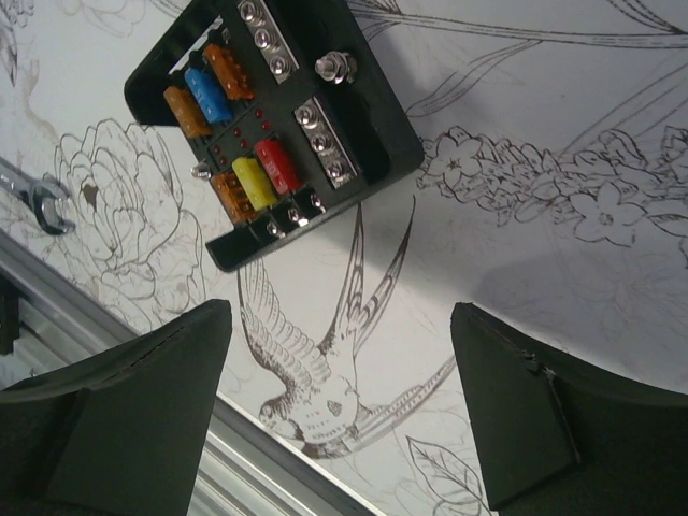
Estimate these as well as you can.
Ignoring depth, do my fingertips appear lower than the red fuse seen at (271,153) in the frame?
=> yes
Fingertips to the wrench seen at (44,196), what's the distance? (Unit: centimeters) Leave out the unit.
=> 22
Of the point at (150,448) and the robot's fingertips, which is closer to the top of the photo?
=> the robot's fingertips
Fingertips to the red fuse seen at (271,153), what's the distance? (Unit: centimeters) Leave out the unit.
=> 6
